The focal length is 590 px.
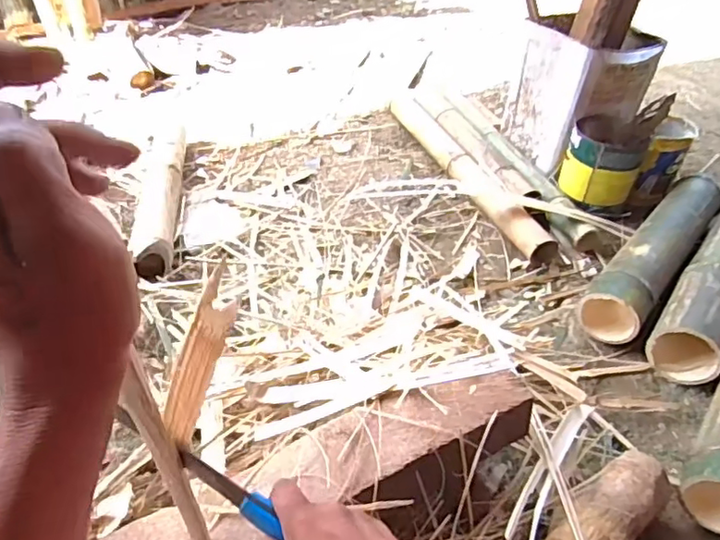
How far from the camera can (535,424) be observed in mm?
876

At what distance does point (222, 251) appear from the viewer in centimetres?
129.4

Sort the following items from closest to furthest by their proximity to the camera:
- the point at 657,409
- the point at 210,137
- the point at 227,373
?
the point at 227,373 < the point at 657,409 < the point at 210,137

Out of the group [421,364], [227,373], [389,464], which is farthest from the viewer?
[227,373]

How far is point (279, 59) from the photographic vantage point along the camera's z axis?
2331mm

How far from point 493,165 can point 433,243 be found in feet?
0.98

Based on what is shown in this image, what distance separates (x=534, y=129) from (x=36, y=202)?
1653mm

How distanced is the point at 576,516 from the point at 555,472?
0.06 meters

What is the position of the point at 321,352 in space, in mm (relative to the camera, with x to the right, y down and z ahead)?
(-64, 136, 963)

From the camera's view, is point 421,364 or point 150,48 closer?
point 421,364

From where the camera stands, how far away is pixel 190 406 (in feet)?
1.47

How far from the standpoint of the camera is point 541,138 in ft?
5.44

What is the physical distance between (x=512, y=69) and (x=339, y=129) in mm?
760

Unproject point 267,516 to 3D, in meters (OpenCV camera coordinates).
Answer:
(-0.069, 0.183, 0.434)

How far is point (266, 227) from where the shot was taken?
139.3 cm

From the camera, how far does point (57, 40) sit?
2.21 meters

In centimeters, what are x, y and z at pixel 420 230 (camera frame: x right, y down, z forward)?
(14.8, -9.7, 146.5)

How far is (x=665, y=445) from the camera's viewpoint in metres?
1.03

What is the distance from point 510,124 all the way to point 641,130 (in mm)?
430

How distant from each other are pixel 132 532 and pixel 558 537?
0.55 metres

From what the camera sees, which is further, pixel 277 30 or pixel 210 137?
pixel 277 30

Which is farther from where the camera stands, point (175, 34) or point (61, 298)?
point (175, 34)

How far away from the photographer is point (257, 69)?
2.21 m
